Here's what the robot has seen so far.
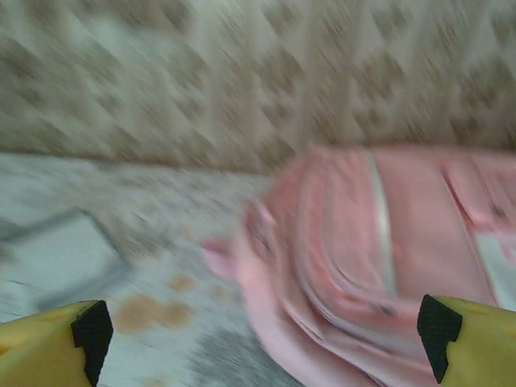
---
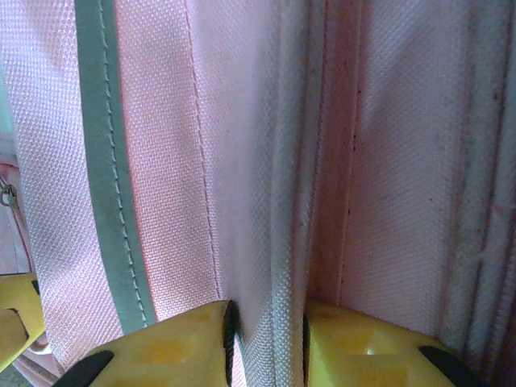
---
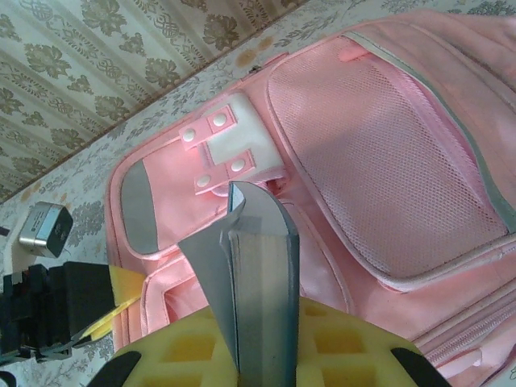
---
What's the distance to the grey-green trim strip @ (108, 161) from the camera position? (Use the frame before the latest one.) approx. 9.6 cm
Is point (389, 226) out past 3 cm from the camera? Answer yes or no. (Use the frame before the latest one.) yes
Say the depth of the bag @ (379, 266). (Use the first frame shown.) approx. 28.0 cm
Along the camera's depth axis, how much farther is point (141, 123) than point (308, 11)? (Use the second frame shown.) approx. 3.3 cm
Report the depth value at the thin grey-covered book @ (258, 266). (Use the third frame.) approx. 5.8 cm
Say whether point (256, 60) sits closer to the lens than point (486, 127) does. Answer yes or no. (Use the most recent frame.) no
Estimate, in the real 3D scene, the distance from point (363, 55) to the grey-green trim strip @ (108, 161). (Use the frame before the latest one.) approx. 7.7 cm
